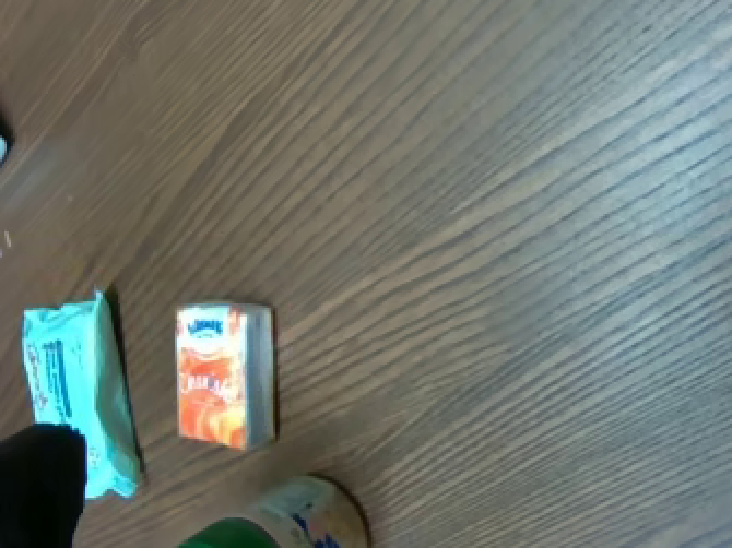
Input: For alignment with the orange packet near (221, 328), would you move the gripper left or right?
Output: left
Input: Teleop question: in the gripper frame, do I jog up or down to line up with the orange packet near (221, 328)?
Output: down
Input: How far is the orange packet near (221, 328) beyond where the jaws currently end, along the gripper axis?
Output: around 24.7 centimetres
